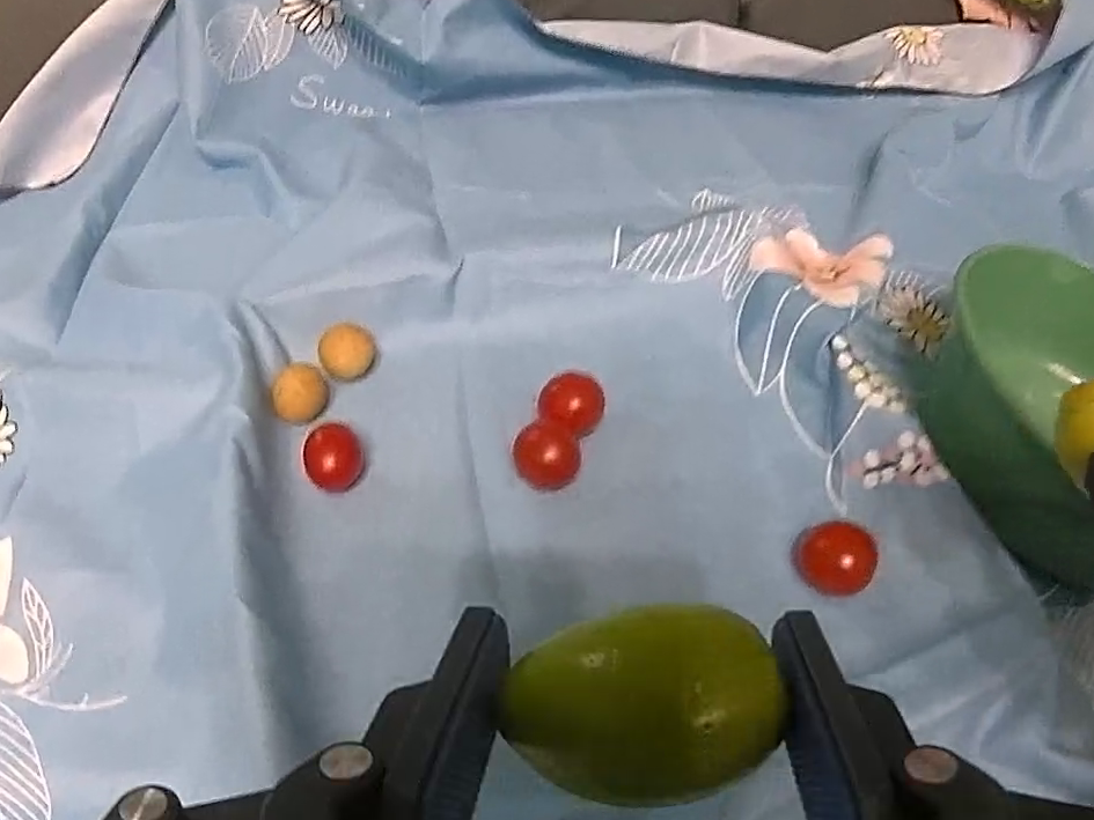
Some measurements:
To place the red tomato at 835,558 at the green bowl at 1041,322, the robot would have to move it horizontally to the right in the image.
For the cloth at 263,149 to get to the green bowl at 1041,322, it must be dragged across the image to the right.
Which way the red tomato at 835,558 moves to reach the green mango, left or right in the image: left.
